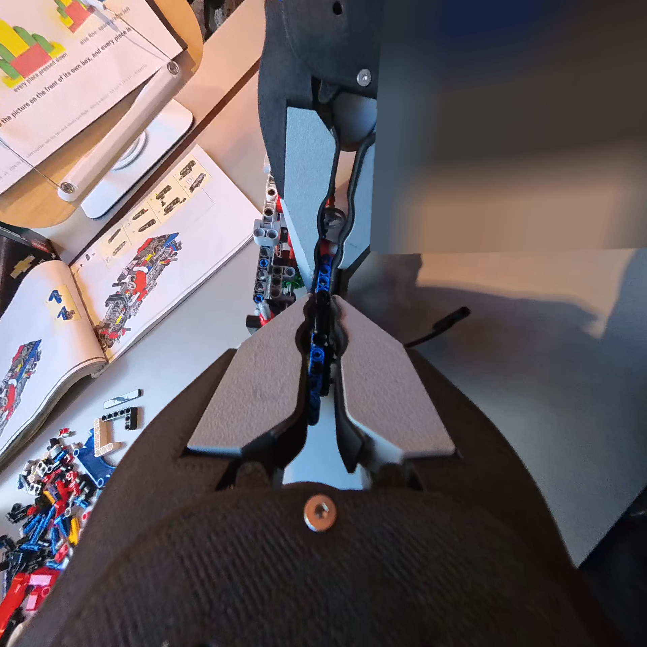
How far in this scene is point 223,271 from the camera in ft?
1.01

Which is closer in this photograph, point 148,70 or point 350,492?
point 350,492

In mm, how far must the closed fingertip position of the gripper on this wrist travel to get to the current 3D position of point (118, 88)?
389

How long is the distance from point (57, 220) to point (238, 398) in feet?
1.39

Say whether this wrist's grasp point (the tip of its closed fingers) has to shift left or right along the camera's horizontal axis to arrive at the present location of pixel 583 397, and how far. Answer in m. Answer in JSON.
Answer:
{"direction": "right", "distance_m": 0.173}

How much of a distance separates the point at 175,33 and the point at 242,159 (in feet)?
0.52

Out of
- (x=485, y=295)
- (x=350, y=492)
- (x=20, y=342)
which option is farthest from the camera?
(x=20, y=342)

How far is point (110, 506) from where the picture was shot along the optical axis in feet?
0.18

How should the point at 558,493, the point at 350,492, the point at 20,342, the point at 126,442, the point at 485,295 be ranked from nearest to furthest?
the point at 350,492 → the point at 558,493 → the point at 485,295 → the point at 126,442 → the point at 20,342

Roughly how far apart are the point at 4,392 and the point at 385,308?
47.4 cm

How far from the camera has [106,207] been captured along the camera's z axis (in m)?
0.41

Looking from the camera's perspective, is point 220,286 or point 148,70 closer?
point 220,286

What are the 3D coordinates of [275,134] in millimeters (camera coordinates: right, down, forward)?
(-23, -91, 131)

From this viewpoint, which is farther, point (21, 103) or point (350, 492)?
point (21, 103)

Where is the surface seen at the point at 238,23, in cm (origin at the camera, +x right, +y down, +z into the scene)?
(-14.3, -50.7, 45.9)

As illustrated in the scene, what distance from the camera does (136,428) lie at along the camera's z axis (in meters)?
0.28

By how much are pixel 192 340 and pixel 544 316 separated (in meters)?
0.32

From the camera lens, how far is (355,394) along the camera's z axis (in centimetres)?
7.8

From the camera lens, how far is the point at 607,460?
0.17 meters

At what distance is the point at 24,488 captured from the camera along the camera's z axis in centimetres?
29.3

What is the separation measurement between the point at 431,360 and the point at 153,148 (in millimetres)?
503

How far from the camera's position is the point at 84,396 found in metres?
0.32

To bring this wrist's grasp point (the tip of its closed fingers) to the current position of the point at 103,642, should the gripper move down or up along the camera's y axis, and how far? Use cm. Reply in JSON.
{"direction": "down", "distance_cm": 5.8}

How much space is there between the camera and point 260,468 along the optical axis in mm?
60

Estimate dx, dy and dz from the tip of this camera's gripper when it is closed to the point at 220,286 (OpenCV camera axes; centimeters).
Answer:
(-11.4, -2.6, 15.0)

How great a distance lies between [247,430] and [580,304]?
24.4 centimetres

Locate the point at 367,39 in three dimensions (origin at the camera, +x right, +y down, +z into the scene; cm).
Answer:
(1.7, -11.3, 10.8)
